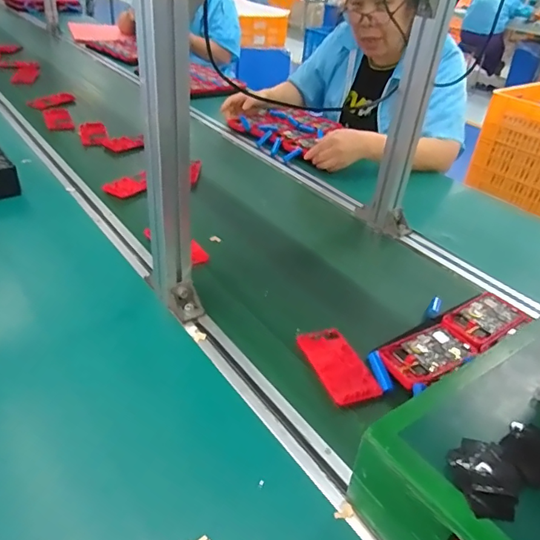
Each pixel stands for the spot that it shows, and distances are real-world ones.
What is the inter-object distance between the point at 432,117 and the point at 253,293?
70.1 cm

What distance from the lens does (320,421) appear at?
0.565 metres

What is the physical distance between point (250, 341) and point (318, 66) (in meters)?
0.993

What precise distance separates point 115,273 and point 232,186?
369 mm

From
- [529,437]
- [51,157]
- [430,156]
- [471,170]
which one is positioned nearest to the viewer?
[529,437]

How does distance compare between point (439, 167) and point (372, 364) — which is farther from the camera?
point (439, 167)

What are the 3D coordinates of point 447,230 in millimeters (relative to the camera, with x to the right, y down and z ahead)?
(383, -85, 1026)

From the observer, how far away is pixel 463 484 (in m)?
0.352

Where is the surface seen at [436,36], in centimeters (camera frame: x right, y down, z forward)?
(24.9, -35.0, 71.5)

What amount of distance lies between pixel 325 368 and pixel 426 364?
0.126m

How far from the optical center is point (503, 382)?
0.461 m

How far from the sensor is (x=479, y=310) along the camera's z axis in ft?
2.213

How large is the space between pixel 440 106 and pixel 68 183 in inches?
33.41

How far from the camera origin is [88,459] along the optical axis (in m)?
0.476

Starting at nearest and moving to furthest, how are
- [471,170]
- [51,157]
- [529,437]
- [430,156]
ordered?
[529,437], [51,157], [430,156], [471,170]

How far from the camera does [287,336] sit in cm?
66.3

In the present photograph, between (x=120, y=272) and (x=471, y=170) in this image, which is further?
(x=471, y=170)

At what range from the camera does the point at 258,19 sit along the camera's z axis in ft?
8.608

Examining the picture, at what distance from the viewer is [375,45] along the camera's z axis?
46.21 inches

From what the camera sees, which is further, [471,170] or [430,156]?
[471,170]

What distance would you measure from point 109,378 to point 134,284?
16.4 centimetres

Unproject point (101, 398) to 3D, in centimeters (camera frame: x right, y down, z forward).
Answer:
(-18.8, 14.2, 53.0)

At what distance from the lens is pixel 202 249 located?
76.7cm
